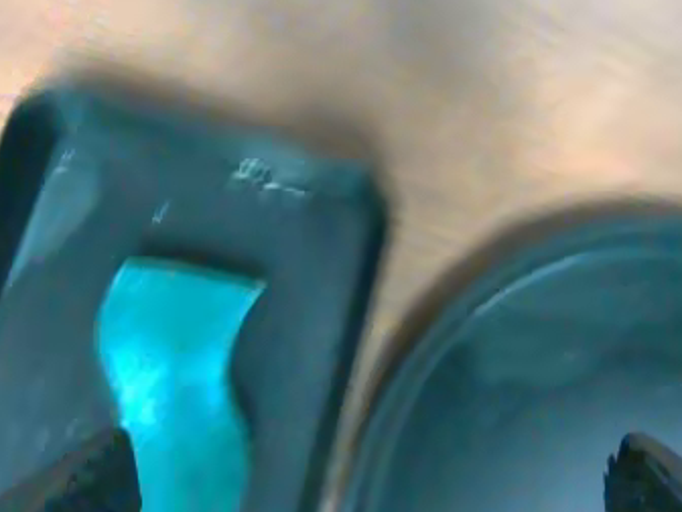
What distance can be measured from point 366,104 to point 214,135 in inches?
3.62

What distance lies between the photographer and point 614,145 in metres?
0.393

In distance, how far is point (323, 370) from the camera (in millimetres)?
351

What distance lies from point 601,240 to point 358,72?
17.3cm

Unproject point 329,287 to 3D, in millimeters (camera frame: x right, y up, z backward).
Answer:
(-6, -17, -359)

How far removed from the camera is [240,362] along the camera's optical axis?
0.347 meters

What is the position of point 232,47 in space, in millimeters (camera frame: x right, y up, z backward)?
(-62, 119, -376)

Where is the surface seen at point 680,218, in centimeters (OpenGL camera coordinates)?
(20.6, 2.3, -38.7)

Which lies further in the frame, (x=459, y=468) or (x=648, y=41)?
(x=648, y=41)

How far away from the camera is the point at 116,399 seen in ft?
1.040

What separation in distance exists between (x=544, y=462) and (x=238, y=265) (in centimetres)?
19.7

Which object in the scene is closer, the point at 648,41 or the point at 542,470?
the point at 542,470

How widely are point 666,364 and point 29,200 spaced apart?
1.180 ft

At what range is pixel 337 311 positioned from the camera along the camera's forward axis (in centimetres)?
35.7

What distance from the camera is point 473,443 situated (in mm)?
353

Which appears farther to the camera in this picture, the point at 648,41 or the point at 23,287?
the point at 648,41

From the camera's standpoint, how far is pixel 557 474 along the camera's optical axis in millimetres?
355

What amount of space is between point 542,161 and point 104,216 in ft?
0.818

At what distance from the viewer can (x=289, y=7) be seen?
38.3 cm

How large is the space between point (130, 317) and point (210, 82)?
0.140m

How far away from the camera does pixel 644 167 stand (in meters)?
0.392
